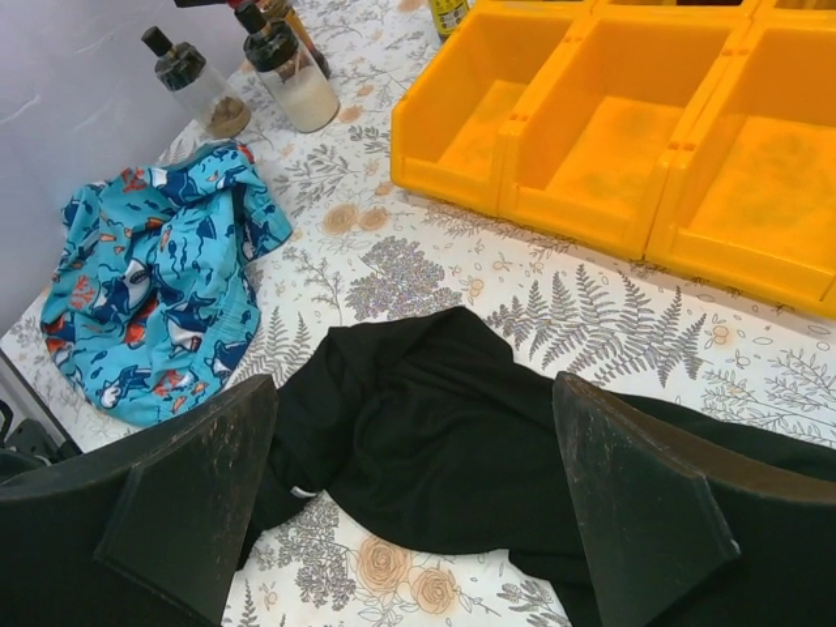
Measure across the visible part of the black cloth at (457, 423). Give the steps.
True span ≈ 16.5 cm
Edges: (429, 551), (481, 321)
Span in pixels = √((481 - 429)² + (551 - 321)²) = 236 px
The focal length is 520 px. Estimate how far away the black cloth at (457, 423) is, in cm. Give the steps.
Depth = focal length × true span / span in pixels = 520 × 16.5 / 236 = 36.4 cm
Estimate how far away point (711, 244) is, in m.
0.327
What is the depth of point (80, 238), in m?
0.653
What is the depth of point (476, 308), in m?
0.421
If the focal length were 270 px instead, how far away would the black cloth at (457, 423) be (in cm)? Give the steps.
Depth = focal length × true span / span in pixels = 270 × 16.5 / 236 = 18.9 cm
